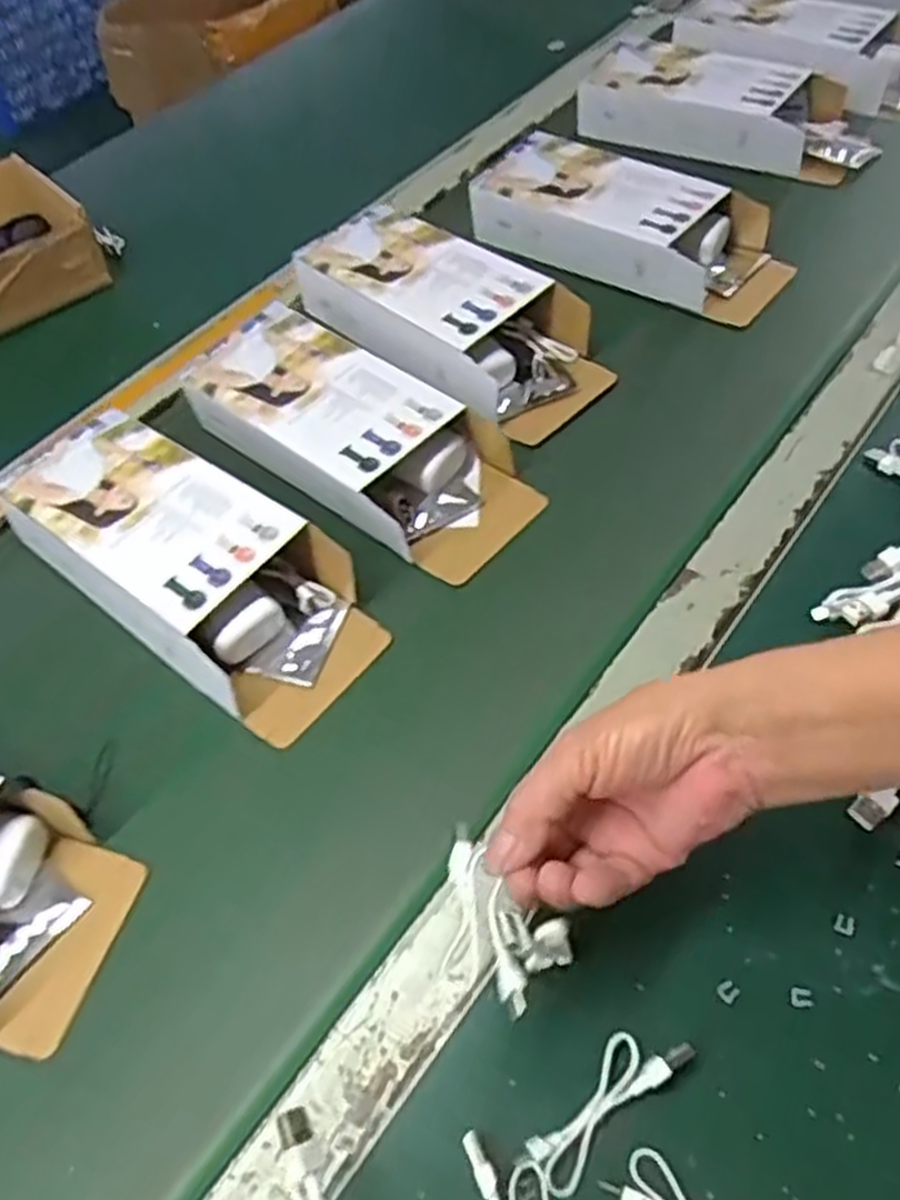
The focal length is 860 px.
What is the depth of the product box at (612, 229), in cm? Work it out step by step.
Opposite edges: (479, 174), (793, 278)
Real size: about 26.8 cm
Size in the image = sqrt((793 - 479)^2 + (278 - 174)^2) = 331 px
Distance from the camera = focal length * real size / size in the image = 860 * 26.8 / 331 = 69.6 cm
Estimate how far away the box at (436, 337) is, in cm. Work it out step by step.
Opposite edges: (325, 234), (596, 401)
Real size: about 24.0 cm
Size in the image = sqrt((596 - 325)^2 + (401 - 234)^2) = 318 px
Distance from the camera = focal length * real size / size in the image = 860 * 24.0 / 318 = 64.9 cm
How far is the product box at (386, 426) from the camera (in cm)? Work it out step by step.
Opposite edges: (219, 344), (517, 536)
Real size: about 23.8 cm
Size in the image = sqrt((517 - 219)^2 + (536 - 344)^2) = 354 px
Distance from the camera = focal length * real size / size in the image = 860 * 23.8 / 354 = 57.8 cm
